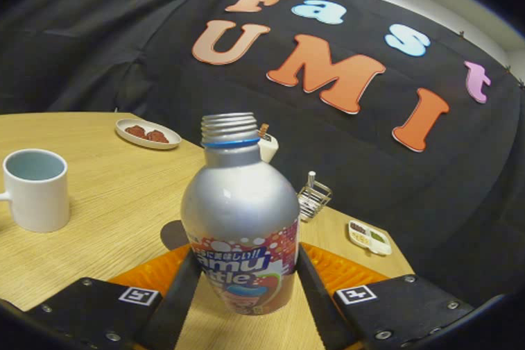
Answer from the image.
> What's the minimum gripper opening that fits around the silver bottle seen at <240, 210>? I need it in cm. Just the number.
6.2
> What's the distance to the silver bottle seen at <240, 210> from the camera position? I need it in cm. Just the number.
10.2
